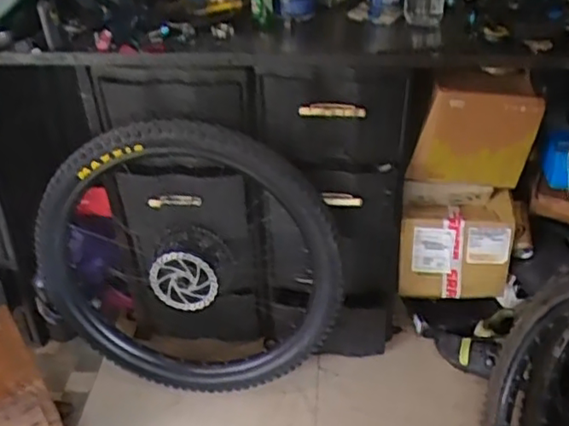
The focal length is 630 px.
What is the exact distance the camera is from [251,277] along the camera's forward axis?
155.8 cm

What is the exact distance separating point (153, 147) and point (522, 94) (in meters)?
0.803

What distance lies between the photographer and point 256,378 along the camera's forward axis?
1.600m

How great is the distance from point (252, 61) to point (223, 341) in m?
0.798

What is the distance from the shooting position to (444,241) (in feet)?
4.991

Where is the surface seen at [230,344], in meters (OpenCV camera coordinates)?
(-0.146, 0.359, 1.740)

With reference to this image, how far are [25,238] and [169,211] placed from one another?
0.431m

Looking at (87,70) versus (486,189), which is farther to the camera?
(486,189)

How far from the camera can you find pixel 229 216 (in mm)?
1457

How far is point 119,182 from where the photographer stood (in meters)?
1.431

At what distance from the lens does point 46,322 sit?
1736 mm

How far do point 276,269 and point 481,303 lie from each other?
1.934 ft

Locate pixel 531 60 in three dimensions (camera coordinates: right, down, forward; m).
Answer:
(0.500, -0.310, 1.260)

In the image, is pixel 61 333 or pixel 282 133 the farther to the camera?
pixel 61 333

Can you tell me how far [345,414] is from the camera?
159.1 cm

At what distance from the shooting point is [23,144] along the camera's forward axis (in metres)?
1.485

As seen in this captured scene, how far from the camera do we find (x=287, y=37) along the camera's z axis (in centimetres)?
147.1

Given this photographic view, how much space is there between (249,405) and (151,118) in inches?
29.91

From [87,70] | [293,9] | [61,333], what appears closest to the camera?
[87,70]

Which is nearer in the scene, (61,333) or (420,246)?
(420,246)

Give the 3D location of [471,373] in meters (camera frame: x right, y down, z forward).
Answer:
(0.483, 0.416, 1.620)

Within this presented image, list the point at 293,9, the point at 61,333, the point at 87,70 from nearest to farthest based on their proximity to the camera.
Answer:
the point at 87,70, the point at 293,9, the point at 61,333

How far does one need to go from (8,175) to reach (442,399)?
1188mm
